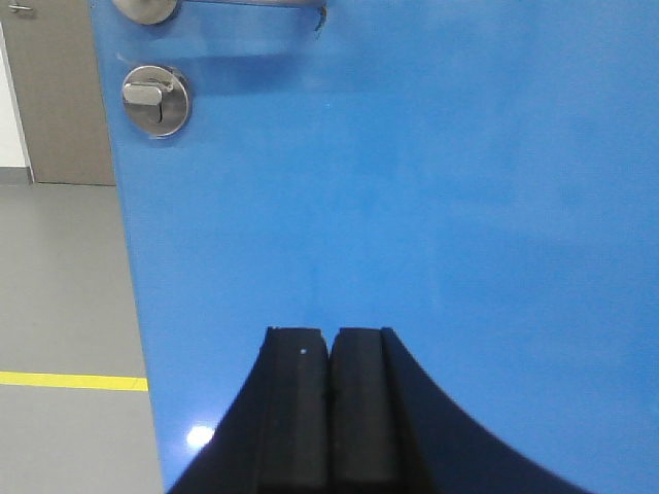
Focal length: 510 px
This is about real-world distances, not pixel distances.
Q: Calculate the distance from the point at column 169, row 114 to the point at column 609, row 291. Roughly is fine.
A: 382 mm
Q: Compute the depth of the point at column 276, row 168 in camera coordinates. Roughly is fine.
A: 403 mm
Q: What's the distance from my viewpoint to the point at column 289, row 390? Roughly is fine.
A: 92 mm
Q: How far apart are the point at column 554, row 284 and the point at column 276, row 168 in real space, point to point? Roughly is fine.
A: 250 mm
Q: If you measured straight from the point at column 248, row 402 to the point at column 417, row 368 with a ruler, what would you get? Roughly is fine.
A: 34 mm
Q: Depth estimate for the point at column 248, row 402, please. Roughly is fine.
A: 90 mm
